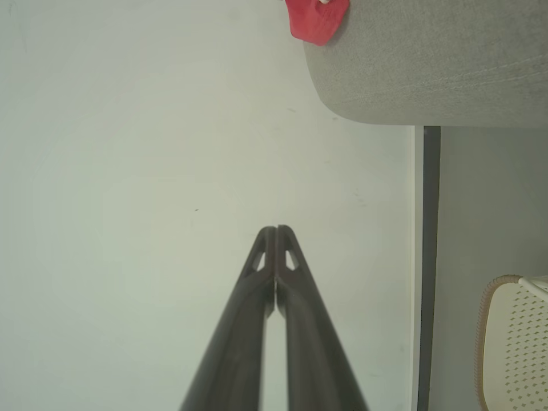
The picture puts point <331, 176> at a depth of 63.5 centimetres.
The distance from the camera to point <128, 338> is 66.5 centimetres.
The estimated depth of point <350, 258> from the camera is 68.7 centimetres.
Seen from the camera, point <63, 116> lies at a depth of 54.8 centimetres.
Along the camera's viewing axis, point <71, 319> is 64.1 centimetres out.
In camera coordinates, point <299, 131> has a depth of 60.5 centimetres.
